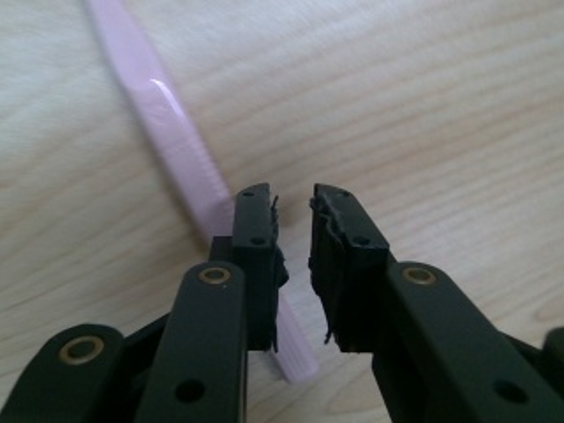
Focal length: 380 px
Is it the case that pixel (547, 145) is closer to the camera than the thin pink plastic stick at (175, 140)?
no

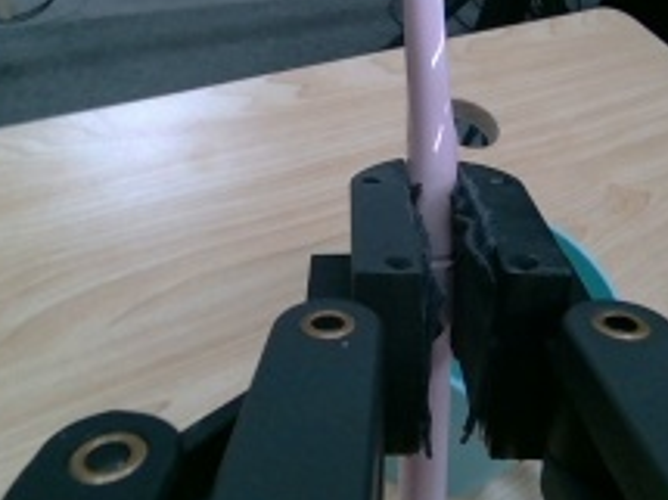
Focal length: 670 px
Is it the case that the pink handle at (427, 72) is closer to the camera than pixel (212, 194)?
yes

